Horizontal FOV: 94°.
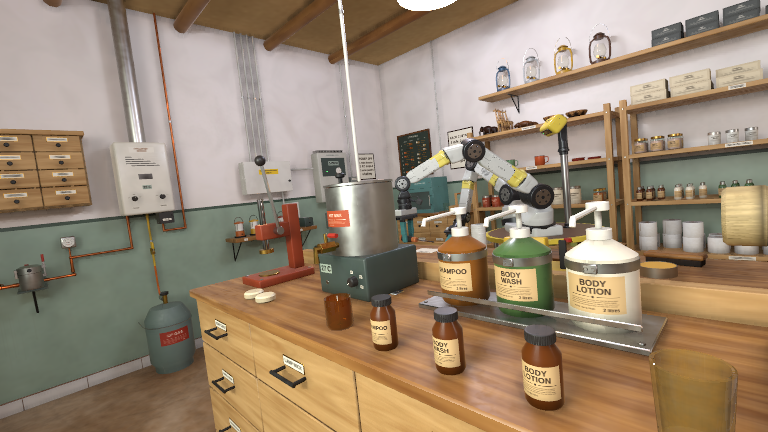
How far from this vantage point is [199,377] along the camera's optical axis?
2565 millimetres

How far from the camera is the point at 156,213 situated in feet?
9.254

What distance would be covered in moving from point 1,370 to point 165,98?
2158mm

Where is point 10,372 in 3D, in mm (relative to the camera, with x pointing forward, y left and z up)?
(2323, 2418, -1013)

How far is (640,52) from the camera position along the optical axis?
2.528 m

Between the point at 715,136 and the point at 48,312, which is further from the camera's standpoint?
the point at 48,312

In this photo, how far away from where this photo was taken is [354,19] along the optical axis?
132.24 inches

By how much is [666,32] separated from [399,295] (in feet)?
9.084

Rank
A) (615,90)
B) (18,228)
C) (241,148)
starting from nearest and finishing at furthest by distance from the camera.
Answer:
(18,228) → (615,90) → (241,148)

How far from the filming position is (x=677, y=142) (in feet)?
7.884

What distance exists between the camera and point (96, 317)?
2.632 metres

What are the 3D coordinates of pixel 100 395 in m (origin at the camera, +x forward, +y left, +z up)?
(2.455, 1.939, -1.228)

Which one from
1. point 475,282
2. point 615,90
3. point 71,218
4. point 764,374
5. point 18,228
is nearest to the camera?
point 764,374

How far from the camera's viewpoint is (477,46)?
3667mm

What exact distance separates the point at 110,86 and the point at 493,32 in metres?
3.353

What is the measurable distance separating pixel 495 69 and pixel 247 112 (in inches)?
97.08

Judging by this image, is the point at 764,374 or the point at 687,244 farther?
the point at 687,244

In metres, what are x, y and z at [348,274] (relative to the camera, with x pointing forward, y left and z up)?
(1.080, 0.107, -0.176)

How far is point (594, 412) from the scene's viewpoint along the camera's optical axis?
0.472 meters

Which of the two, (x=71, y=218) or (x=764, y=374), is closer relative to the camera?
(x=764, y=374)

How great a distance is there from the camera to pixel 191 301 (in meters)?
3.077

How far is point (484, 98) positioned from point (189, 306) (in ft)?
10.647

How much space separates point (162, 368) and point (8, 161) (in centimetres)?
166.8
